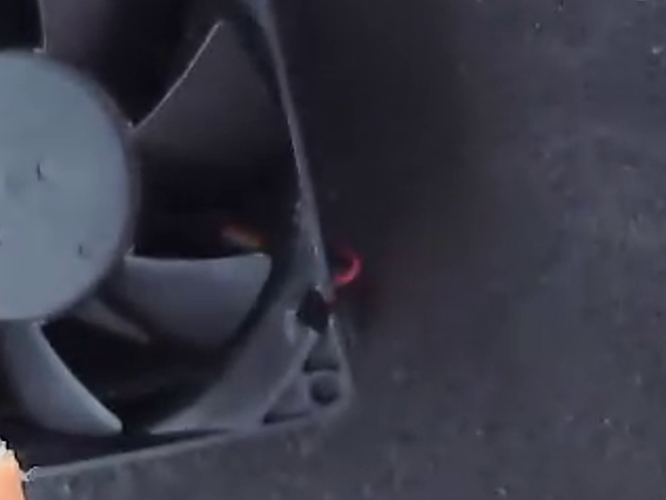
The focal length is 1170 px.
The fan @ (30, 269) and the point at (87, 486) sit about 6 centimeters from each other.
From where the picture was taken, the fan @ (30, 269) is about 18 centimeters away.
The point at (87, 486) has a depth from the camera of 22 centimeters.
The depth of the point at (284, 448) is 21 centimeters.
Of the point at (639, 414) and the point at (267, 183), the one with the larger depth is the point at (639, 414).
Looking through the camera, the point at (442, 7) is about 20 centimeters away.
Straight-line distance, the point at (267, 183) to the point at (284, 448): 6 centimeters.
